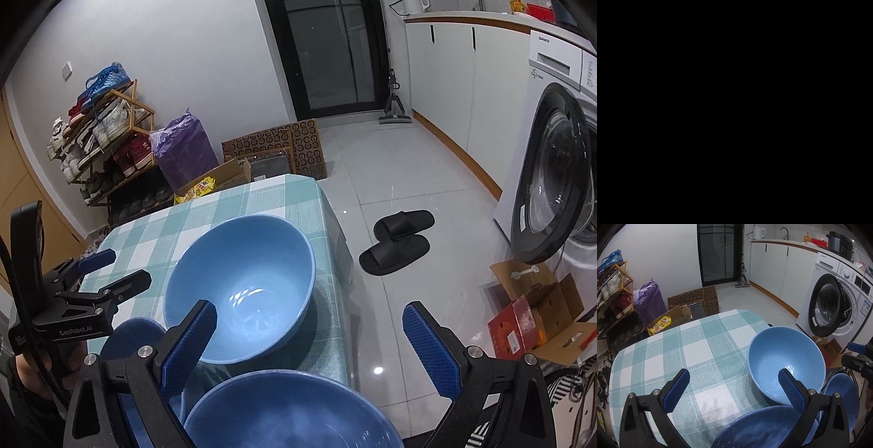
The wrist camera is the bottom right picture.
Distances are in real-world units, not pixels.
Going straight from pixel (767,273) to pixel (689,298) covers 111.8 cm.
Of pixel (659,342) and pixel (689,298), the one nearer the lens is pixel (659,342).
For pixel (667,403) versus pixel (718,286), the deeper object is pixel (718,286).
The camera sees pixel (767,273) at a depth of 125.3 cm.
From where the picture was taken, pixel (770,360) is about 24.5 cm away.
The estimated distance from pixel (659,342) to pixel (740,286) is 167.4 cm.
